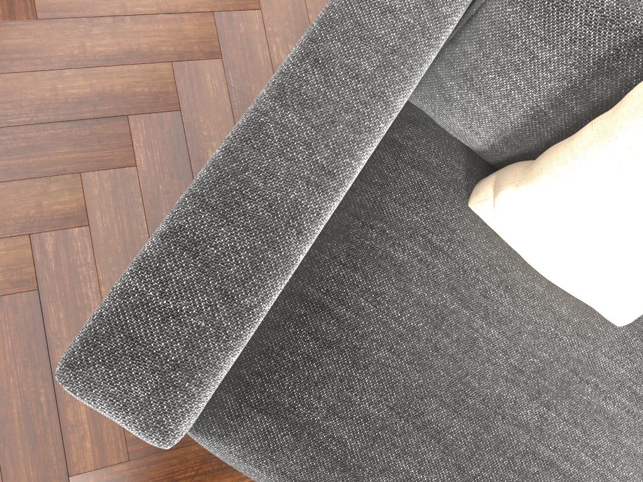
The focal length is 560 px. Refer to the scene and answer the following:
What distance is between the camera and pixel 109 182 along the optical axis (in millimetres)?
1392

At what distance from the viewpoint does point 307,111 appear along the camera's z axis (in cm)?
86

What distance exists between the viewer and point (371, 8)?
0.91 metres

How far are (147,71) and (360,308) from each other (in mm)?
860

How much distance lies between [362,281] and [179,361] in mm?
471

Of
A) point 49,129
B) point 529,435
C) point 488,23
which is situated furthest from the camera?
point 49,129

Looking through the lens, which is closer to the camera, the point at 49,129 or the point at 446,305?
the point at 446,305

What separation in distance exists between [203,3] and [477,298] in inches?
42.0

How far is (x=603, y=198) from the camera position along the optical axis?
3.17 feet

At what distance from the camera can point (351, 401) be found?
1087mm

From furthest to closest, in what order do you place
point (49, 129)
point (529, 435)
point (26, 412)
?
point (49, 129)
point (26, 412)
point (529, 435)

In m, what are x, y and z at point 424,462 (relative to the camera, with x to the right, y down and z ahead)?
(0.20, 0.42, 1.11)

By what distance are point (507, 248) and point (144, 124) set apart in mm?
949

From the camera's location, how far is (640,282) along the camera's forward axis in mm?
1127

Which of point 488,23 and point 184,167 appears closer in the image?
point 488,23

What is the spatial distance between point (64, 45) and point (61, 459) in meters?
1.01

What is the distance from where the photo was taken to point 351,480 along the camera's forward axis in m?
1.08

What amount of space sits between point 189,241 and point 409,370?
1.83 ft

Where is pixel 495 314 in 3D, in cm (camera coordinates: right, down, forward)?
(37, 13, 120)

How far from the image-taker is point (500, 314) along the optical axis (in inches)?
47.4

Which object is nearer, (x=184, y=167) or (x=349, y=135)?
(x=349, y=135)

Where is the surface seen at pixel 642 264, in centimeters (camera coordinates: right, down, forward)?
(63, 2, 109)

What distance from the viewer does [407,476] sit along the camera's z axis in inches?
43.3
